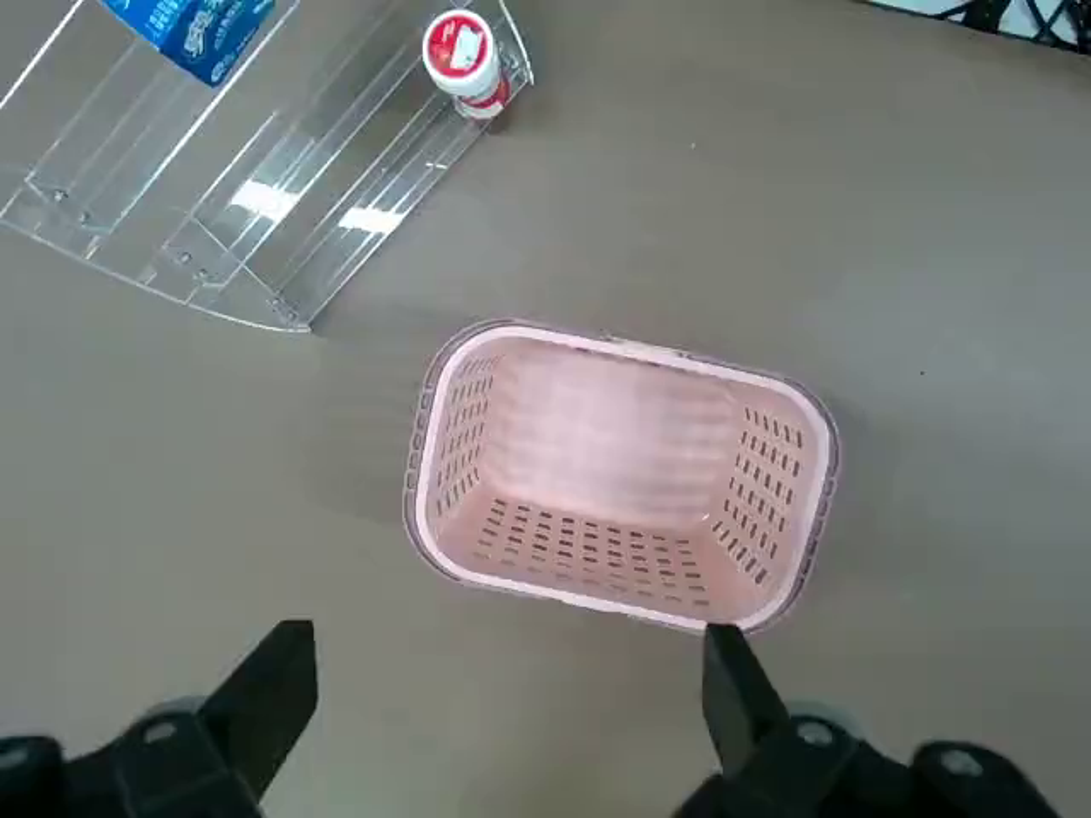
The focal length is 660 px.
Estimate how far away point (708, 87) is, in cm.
59.1
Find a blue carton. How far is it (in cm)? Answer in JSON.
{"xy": [188, 26], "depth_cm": 36.9}
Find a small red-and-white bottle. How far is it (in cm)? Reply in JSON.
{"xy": [461, 60], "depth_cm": 48.4}
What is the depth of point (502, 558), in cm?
52.9
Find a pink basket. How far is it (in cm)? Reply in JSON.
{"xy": [614, 350], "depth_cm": 46.5}
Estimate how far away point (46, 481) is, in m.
0.677
